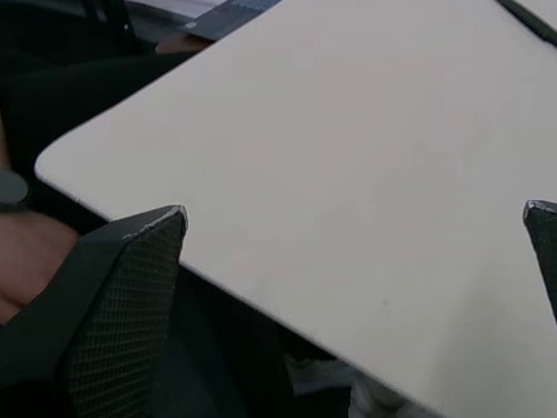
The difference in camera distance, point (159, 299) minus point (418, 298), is -6.9 centimeters.
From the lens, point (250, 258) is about 18.7 centimeters away.
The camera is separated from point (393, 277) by 16.8 centimeters.
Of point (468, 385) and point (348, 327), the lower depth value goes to point (468, 385).
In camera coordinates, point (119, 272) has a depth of 7.3 centimeters.
